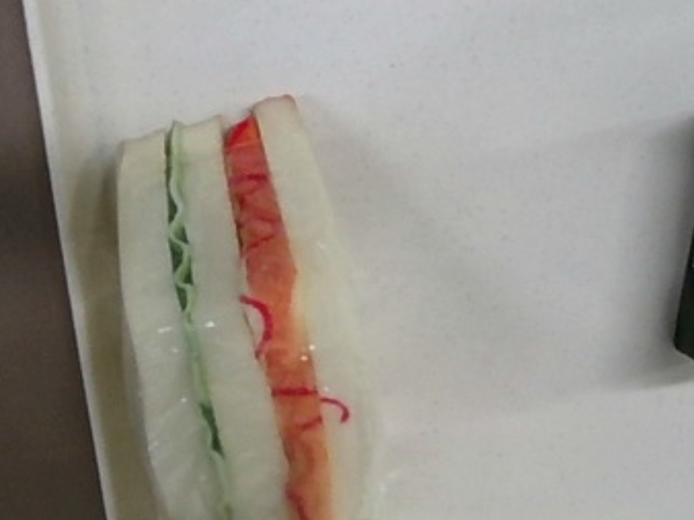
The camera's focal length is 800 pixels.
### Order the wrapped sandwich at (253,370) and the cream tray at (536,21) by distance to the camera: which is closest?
That would be the wrapped sandwich.

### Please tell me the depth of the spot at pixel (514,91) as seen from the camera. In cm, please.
It's roughly 21.7 centimetres from the lens.

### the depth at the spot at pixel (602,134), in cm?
It's about 22.2 centimetres away.

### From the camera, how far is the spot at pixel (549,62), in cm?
About 21.6 centimetres.

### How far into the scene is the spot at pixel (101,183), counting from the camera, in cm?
The camera is 21.2 centimetres from the spot at pixel (101,183).

